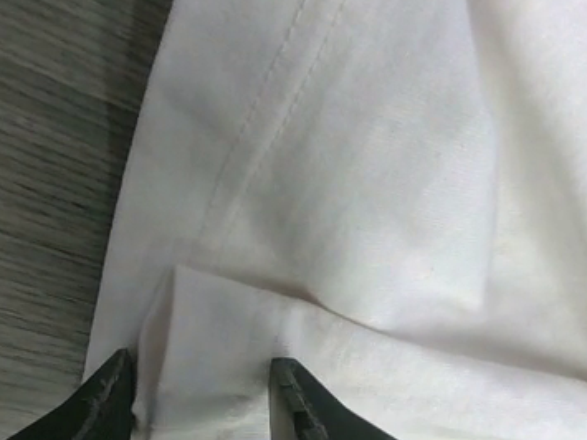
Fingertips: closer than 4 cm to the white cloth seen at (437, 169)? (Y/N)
N
